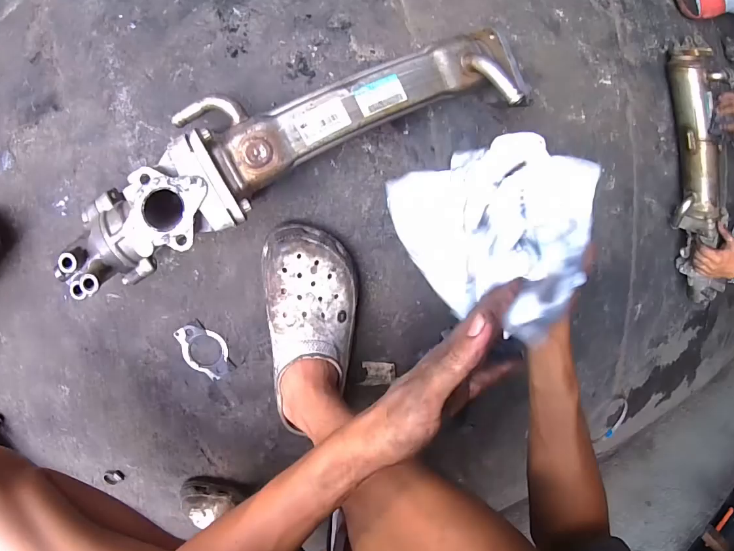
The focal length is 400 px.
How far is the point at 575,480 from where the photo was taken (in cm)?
30.2

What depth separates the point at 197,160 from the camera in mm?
325

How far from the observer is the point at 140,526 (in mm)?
334

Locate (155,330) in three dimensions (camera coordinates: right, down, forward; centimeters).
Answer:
(-28.1, 6.7, 47.9)

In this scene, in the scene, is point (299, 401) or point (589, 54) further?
point (589, 54)

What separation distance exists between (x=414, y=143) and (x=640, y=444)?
3.398 ft

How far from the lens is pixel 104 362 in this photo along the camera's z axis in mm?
471

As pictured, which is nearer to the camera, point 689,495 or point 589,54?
point 589,54

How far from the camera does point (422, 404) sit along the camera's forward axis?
0.22 meters

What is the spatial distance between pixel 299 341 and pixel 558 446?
299 mm

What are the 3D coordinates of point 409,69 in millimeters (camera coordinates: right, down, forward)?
(45, -214, 376)

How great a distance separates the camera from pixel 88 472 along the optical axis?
0.51 metres

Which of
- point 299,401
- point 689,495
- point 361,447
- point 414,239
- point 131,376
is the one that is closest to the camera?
point 361,447

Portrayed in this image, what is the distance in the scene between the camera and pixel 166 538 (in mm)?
344

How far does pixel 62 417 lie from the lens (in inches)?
18.60

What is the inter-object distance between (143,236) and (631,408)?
1136 mm

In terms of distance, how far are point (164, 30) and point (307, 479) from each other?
0.48m

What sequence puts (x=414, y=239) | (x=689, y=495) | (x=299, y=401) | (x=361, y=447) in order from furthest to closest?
(x=689, y=495), (x=299, y=401), (x=414, y=239), (x=361, y=447)

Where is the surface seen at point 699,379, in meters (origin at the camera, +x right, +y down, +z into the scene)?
(1.114, 0.294, 0.959)

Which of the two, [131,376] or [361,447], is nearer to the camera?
[361,447]

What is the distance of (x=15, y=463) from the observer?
28.0 cm

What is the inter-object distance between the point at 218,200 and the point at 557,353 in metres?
0.32

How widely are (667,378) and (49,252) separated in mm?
1411
